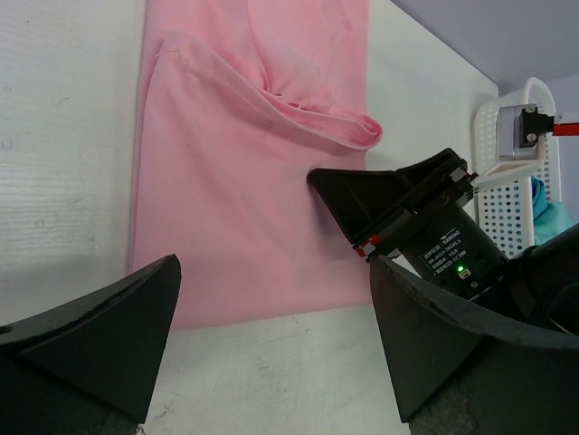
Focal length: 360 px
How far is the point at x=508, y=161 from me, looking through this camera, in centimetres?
About 24.5 centimetres from the camera.
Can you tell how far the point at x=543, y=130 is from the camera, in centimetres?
The camera is 23.5 centimetres from the point at x=543, y=130.
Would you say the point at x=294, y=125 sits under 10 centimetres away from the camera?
no
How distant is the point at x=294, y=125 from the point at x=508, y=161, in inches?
Somewhere around 6.4 inches.
